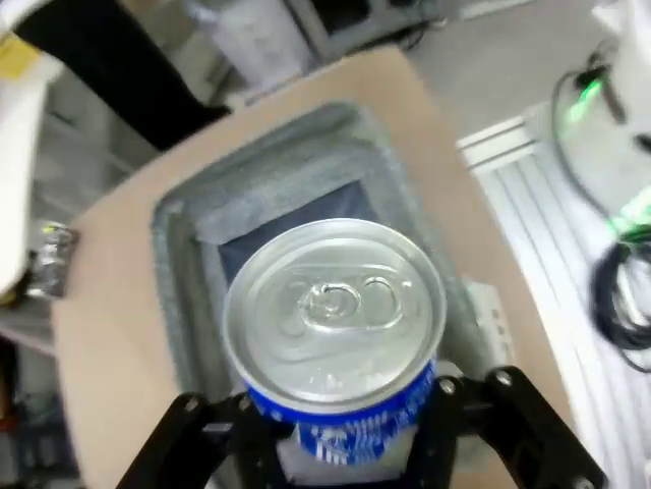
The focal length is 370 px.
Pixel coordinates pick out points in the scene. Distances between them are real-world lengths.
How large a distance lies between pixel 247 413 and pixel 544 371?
0.853 feet

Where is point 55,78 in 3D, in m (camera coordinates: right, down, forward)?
(-0.769, -0.488, 0.763)

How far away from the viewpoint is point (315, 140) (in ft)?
1.070

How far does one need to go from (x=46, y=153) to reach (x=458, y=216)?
182.5 centimetres

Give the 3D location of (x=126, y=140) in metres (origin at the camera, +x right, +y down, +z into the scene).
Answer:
(-1.112, -0.617, 1.794)

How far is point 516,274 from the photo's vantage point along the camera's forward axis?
282 mm

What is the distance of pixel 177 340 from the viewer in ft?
0.924

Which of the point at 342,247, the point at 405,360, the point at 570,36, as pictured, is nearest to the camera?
the point at 405,360

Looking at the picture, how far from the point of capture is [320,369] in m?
0.092

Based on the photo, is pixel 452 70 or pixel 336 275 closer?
pixel 336 275

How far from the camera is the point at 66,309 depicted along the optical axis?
0.446m

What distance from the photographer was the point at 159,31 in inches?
73.13

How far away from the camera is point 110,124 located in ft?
5.740

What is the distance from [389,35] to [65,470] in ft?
8.623

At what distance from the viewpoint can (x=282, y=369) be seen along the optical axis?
0.307 ft

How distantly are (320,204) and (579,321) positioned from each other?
341 millimetres

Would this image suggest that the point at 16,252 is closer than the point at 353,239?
No

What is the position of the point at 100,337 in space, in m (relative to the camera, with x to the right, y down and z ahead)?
(-0.294, 0.114, 0.410)

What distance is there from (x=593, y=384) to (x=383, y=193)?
35.0 cm

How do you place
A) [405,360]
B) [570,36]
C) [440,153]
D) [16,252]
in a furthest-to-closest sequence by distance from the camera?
[570,36] → [16,252] → [440,153] → [405,360]

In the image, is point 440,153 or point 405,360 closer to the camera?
point 405,360

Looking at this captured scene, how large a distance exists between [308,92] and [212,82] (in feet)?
4.721

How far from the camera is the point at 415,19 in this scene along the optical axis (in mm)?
1322
